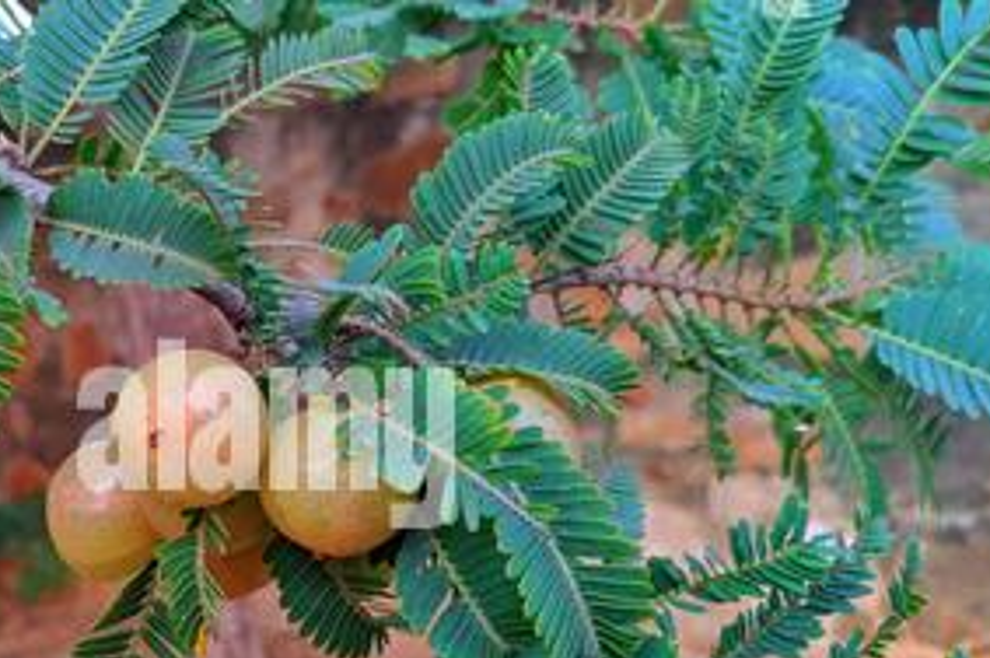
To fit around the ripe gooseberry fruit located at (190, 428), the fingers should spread 3.0 centimetres.
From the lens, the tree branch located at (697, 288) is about 52.6 centimetres away.
